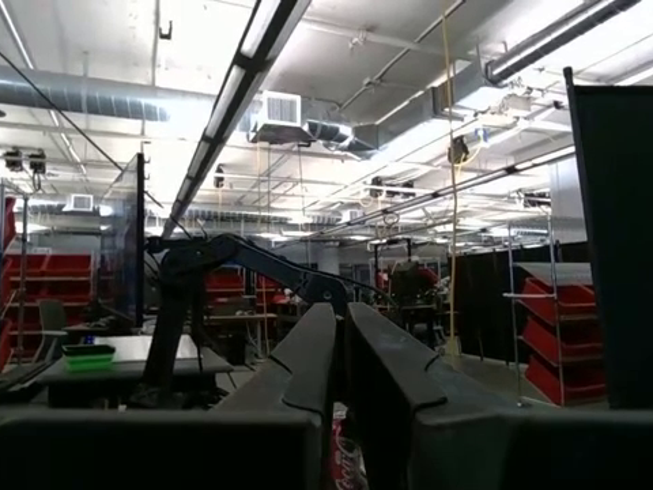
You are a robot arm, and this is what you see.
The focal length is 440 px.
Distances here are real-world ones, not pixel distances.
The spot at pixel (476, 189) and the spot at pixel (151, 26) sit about 3.5 metres from each other.
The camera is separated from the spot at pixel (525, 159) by 4.3 metres.
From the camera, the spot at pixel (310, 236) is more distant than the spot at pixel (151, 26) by 2.2 metres.
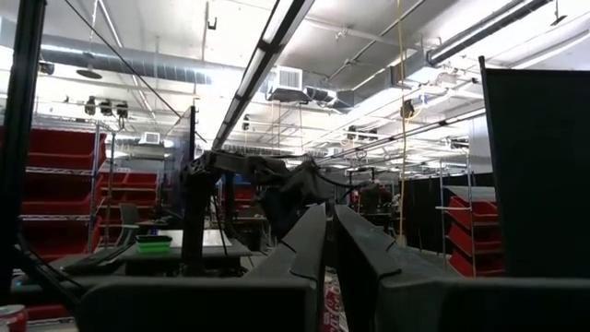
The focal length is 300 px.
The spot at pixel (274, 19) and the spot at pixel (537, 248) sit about 1.7 metres from each other.
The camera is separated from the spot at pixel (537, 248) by 0.7 metres.
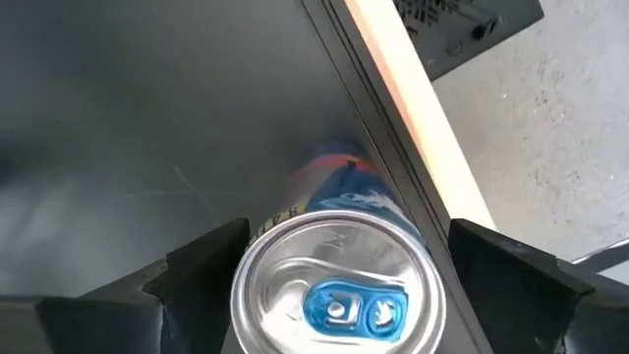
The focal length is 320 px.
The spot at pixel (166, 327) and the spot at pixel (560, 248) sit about 1.3 metres from each other.
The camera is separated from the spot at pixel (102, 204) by 0.2 metres.
